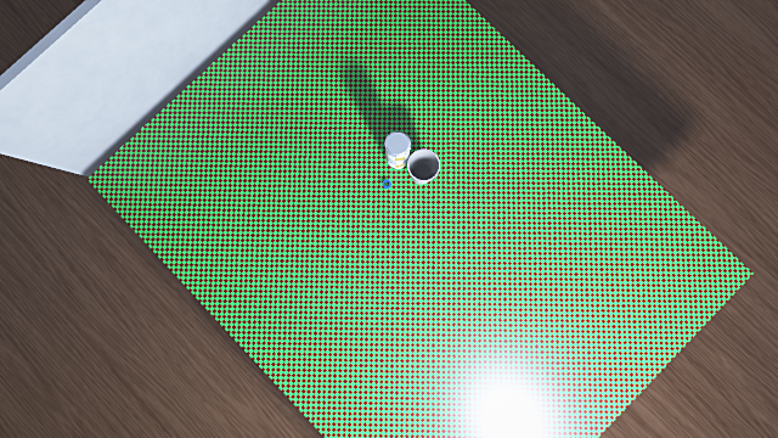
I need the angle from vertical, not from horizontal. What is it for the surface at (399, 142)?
90°
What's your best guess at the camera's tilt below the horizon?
85°
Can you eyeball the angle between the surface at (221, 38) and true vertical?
0°
